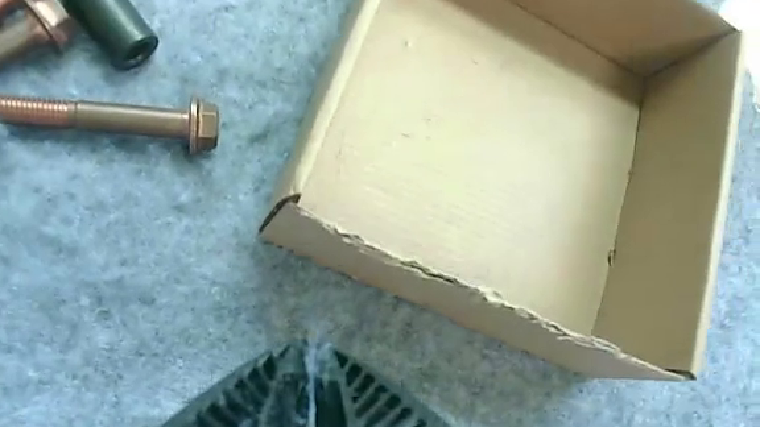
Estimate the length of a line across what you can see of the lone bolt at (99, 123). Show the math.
Physical size ≈ 6.8 cm
Edge pixels: (1, 122), (217, 126)
Size in pixels = √((217 - 1)² + (126 - 122)²) = 216 px
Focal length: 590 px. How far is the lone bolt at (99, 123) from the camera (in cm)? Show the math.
Distance = focal length · physical size / size in pixels = 590 · 6.8 / 216 = 18.6 cm
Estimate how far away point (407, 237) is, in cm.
23.1
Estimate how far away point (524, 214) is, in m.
0.250
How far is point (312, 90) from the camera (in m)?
0.231
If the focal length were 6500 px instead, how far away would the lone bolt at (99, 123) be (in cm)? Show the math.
Distance = focal length · physical size / size in pixels = 6500 · 6.8 / 216 = 204.6 cm
